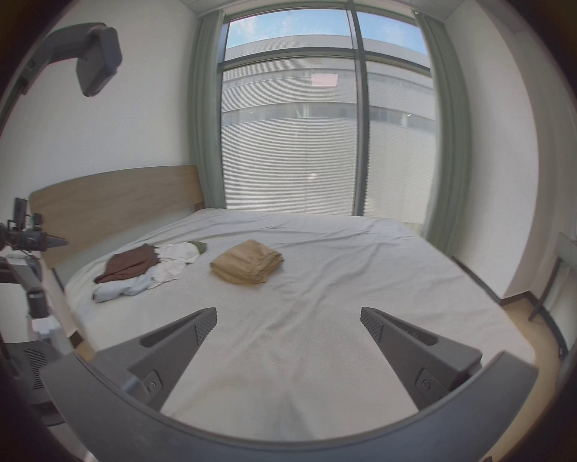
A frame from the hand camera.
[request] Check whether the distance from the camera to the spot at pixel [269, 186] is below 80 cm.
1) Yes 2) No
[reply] 2)
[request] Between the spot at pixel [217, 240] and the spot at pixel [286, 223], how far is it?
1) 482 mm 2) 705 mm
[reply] 1)
